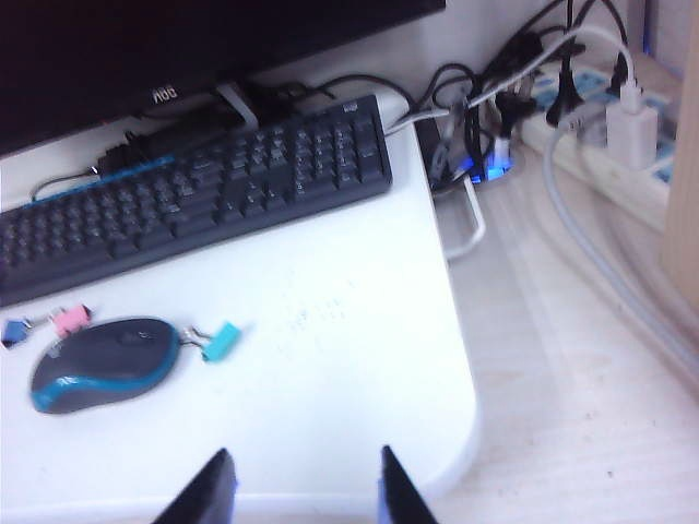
Looking at the picture, what's the actual width of the mouse at (107,362) (millimetres)? Just the number.
53
Please identify which of the monitor at (85,62) and the mouse at (107,362) is nearest the camera.
mouse
